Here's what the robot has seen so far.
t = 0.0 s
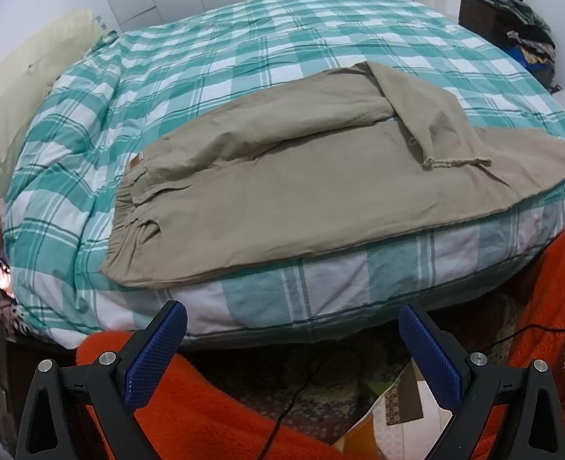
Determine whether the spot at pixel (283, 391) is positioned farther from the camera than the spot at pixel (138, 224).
Yes.

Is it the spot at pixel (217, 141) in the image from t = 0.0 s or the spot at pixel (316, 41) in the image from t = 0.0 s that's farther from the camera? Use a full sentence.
Out of the spot at pixel (217, 141) in the image from t = 0.0 s and the spot at pixel (316, 41) in the image from t = 0.0 s, the one further from the camera is the spot at pixel (316, 41) in the image from t = 0.0 s.

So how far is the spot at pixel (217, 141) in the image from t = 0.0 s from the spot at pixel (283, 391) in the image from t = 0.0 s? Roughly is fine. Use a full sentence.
A straight line from the spot at pixel (217, 141) in the image from t = 0.0 s to the spot at pixel (283, 391) in the image from t = 0.0 s would be 647 millimetres long.

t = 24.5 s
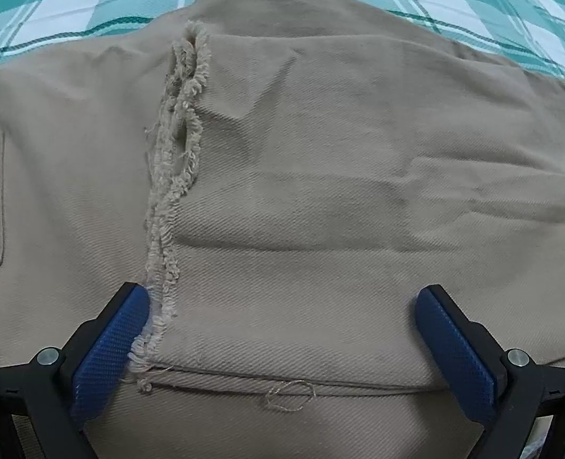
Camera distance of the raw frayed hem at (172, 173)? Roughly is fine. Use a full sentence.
From where the picture was taken, the raw frayed hem at (172, 173) is about 115 millimetres away.

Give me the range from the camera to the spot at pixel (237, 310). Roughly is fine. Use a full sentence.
From the lens, the spot at pixel (237, 310) is about 101 millimetres away.

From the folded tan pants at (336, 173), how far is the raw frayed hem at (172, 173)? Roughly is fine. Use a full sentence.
The straight-line distance between the folded tan pants at (336, 173) and the raw frayed hem at (172, 173) is 62 millimetres.

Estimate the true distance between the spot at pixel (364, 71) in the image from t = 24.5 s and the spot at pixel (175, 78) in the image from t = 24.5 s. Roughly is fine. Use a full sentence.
The spot at pixel (364, 71) in the image from t = 24.5 s and the spot at pixel (175, 78) in the image from t = 24.5 s are 85 millimetres apart.

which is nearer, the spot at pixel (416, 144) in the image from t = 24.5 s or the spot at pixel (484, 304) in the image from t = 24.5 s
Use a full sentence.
Out of the spot at pixel (416, 144) in the image from t = 24.5 s and the spot at pixel (484, 304) in the image from t = 24.5 s, closest to the camera is the spot at pixel (484, 304) in the image from t = 24.5 s.

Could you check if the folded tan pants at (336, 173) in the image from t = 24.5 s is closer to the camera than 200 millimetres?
Yes.

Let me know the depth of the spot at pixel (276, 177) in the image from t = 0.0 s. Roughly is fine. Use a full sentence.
The z-distance from the camera to the spot at pixel (276, 177) in the image from t = 0.0 s is 375 millimetres.

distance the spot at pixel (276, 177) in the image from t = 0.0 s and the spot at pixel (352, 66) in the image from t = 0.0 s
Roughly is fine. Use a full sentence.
A string stretched from the spot at pixel (276, 177) in the image from t = 0.0 s to the spot at pixel (352, 66) in the image from t = 0.0 s would measure 369 millimetres.

